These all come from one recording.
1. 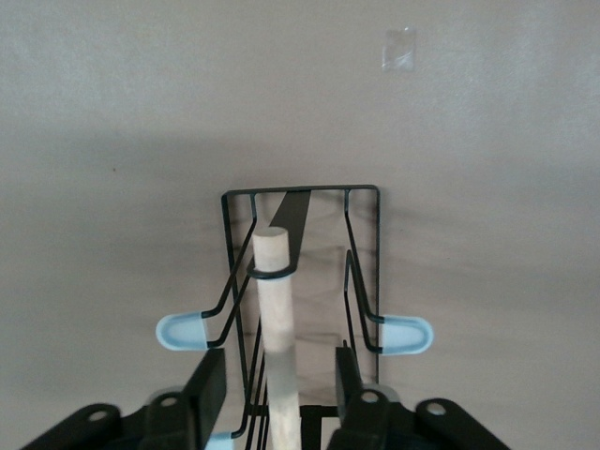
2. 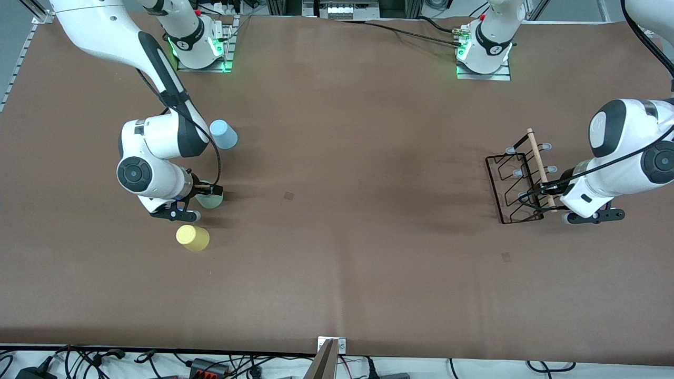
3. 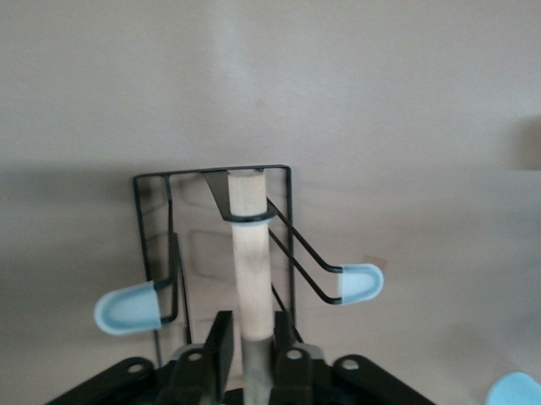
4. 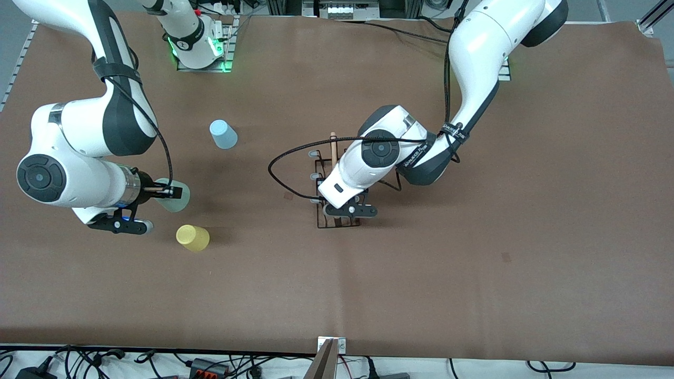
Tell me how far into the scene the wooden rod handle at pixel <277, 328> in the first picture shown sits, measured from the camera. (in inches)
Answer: 5.6 inches.
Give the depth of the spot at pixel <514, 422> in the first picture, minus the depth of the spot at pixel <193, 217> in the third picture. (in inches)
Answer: 2.8 inches.
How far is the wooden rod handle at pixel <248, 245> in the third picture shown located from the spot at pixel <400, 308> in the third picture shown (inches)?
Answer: 11.7 inches.
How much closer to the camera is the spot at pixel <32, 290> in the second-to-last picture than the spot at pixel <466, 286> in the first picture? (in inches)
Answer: 2.0 inches.
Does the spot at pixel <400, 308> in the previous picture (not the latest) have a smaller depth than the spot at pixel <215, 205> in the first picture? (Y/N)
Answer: N.
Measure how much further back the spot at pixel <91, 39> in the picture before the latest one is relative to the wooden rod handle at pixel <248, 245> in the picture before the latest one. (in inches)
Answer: 4.7 inches.
